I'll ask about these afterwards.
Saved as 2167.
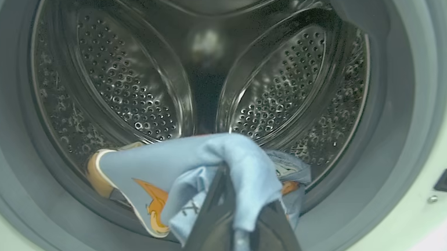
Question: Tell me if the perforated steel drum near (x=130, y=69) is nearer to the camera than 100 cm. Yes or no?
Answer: yes

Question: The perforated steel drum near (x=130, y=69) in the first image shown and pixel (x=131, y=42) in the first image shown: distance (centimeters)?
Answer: 4.6 cm

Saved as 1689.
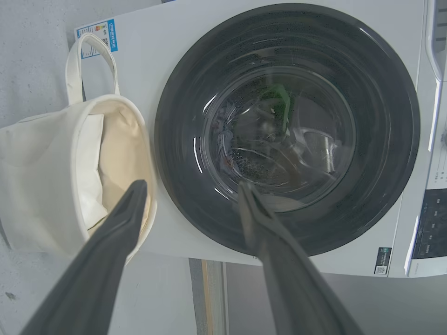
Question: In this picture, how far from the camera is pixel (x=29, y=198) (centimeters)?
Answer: 31.5 cm

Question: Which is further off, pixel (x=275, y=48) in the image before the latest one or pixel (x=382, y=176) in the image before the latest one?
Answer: pixel (x=275, y=48) in the image before the latest one

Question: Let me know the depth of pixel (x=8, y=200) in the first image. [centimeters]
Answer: 21.5 cm

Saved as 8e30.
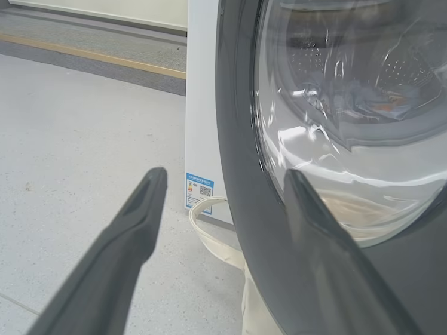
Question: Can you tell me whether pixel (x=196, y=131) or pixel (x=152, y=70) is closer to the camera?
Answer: pixel (x=196, y=131)

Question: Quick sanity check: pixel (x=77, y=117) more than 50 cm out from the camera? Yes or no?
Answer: yes

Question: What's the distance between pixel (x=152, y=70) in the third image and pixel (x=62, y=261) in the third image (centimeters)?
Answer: 94.3 cm

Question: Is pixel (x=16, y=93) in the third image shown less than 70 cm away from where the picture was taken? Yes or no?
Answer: no

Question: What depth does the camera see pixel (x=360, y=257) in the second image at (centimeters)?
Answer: 49.2 cm

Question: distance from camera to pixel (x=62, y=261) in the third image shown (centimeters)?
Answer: 67.7 cm

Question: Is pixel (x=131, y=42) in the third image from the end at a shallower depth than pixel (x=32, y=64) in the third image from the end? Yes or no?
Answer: no

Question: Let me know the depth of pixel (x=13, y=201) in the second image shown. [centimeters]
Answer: 32.5 cm

